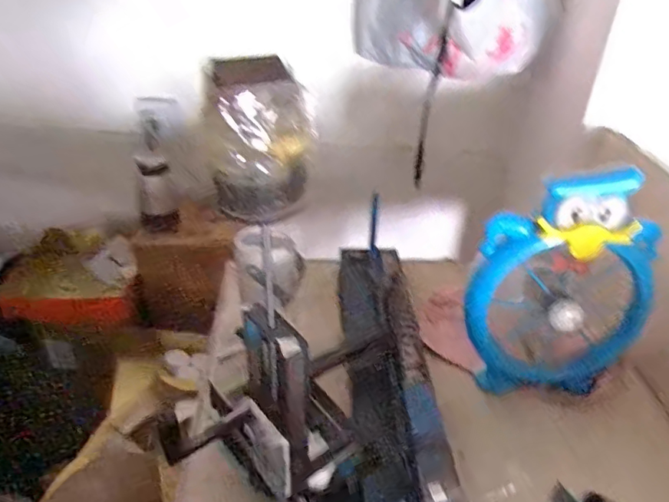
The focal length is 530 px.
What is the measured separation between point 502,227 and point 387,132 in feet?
2.366

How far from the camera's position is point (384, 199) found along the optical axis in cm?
142.8

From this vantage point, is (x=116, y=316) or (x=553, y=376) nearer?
(x=553, y=376)

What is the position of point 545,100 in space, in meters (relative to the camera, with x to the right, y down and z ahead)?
(0.503, -0.358, 1.243)

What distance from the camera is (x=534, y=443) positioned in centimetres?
69.2

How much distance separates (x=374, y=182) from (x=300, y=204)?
0.717ft

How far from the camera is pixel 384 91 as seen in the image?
3.926ft

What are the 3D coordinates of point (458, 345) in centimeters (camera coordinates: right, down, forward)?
(18.3, 13.8, 77.2)

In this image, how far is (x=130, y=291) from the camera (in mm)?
1193

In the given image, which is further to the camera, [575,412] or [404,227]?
[404,227]

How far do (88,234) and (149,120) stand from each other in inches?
13.02

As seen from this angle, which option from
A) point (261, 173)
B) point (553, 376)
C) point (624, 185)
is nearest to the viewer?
point (261, 173)

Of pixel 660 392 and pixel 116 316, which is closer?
pixel 660 392

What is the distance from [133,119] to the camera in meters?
1.289

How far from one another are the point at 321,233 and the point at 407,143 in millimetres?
401

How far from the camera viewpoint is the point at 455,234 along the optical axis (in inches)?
56.13

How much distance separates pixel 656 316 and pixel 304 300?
54.2cm

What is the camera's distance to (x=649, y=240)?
635 millimetres

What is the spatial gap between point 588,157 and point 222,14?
0.589 m

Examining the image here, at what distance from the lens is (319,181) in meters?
1.425

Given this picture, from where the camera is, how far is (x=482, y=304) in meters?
0.646

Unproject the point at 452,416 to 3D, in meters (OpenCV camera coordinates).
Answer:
(0.159, 0.222, 0.706)

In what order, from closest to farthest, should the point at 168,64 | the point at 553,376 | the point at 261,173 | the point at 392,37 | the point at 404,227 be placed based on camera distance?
the point at 261,173 → the point at 553,376 → the point at 168,64 → the point at 392,37 → the point at 404,227
